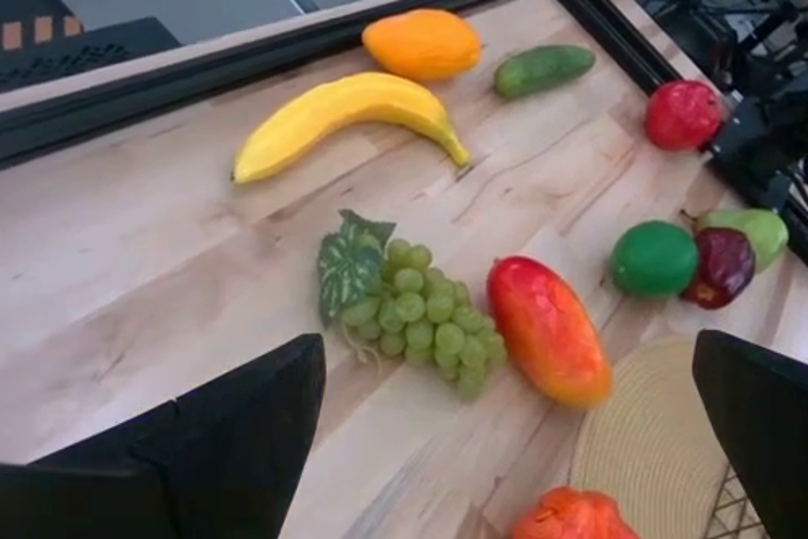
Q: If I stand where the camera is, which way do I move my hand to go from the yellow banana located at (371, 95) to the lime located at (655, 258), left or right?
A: Right.
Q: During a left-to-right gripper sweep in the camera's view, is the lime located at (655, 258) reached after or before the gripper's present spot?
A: After.
